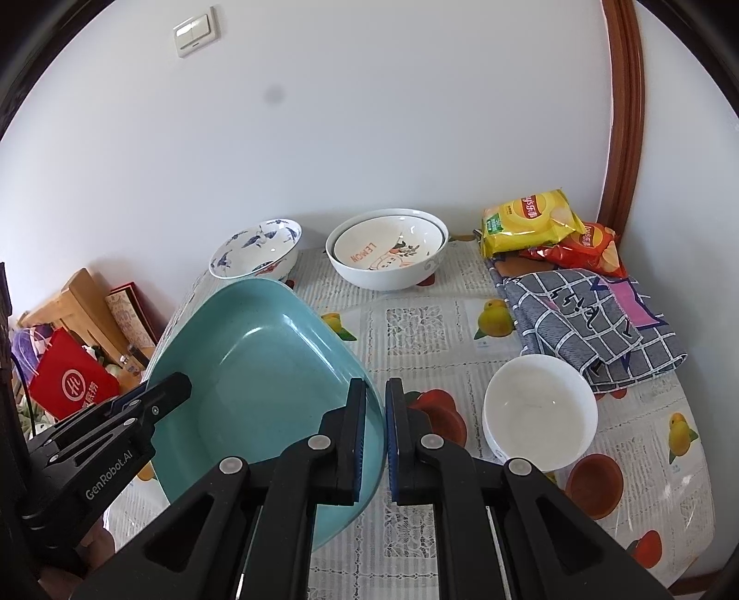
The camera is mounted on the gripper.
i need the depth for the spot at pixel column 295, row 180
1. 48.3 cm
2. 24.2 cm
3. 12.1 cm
1. 48.3 cm
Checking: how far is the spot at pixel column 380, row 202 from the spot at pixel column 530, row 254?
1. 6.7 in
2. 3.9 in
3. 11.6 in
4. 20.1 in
3. 11.6 in
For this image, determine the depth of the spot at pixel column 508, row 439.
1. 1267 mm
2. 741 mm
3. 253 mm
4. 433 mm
3. 253 mm
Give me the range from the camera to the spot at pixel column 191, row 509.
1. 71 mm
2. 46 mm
2. 46 mm
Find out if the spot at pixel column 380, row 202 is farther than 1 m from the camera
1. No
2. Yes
1. No
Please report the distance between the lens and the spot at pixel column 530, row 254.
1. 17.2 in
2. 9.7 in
1. 17.2 in
